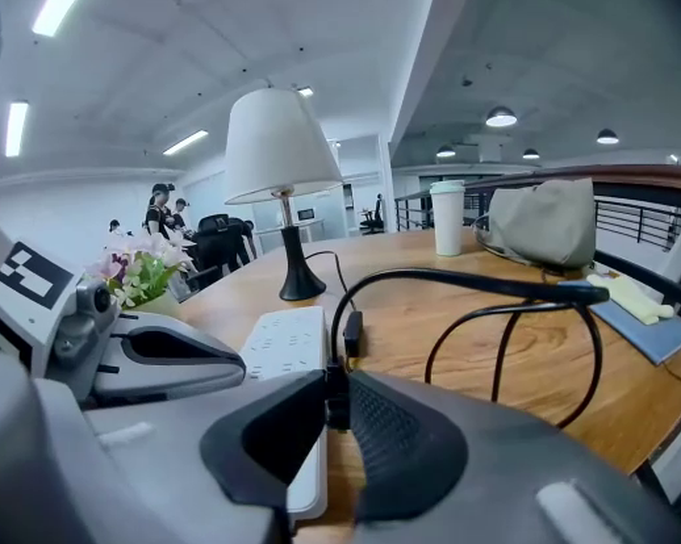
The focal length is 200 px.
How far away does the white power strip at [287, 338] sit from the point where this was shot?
About 7.9 inches.
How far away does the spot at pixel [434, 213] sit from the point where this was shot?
About 19.2 inches.
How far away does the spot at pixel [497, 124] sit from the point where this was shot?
About 89.6 inches.
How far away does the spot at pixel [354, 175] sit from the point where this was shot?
About 172.9 inches.
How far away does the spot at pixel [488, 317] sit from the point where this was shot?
About 8.7 inches.
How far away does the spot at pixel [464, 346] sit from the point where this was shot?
About 7.3 inches.
